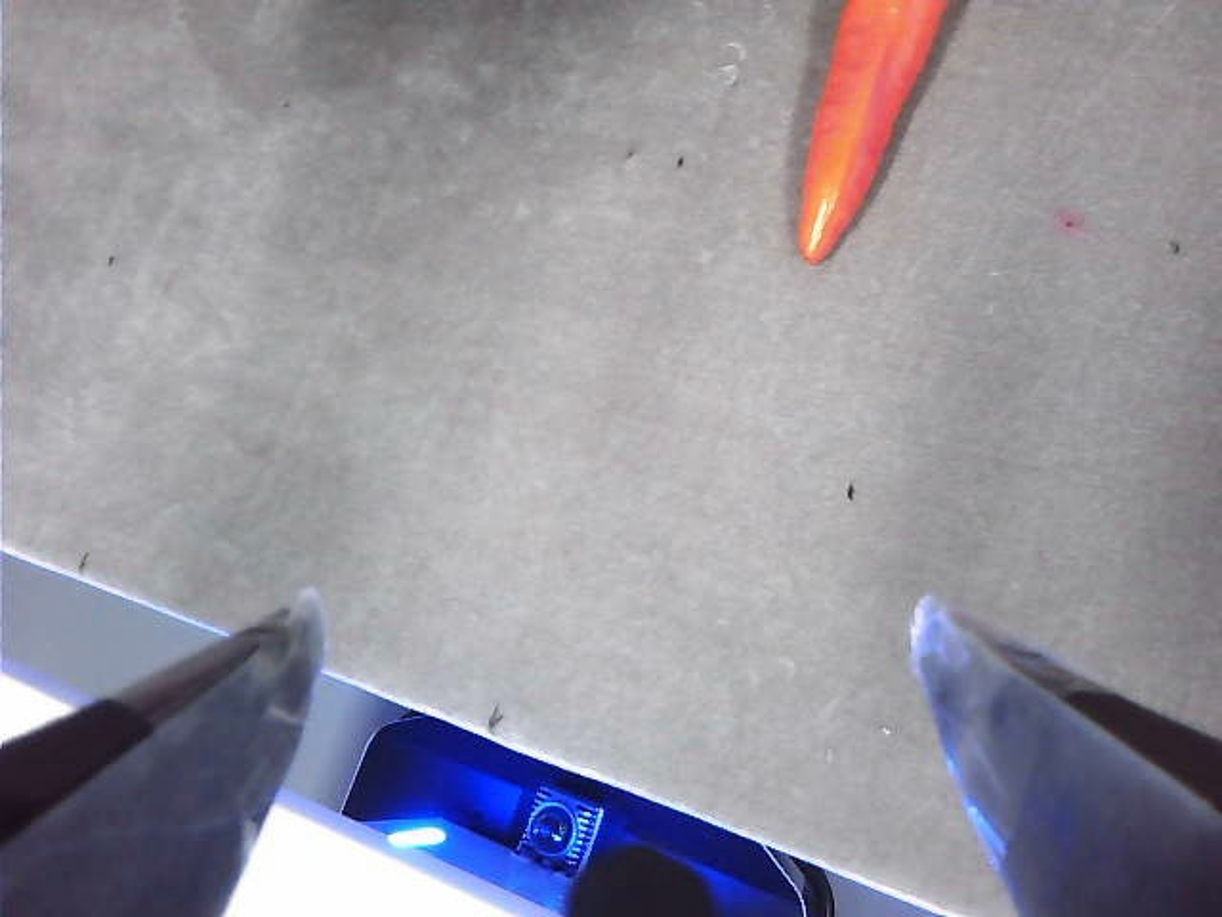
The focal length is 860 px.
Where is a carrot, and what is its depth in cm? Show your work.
Position in the image: (884, 39)
Opposite edges: (818, 110), (890, 135)
Span in pixels = √((890 - 818)² + (135 - 110)²) = 76 px
Real span ≈ 3.0 cm
Distance = focal length × real span / span in pixels = 860 × 3.0 / 76 = 33.9 cm
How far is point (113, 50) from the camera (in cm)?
48.3
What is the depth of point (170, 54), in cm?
47.0
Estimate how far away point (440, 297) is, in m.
0.39
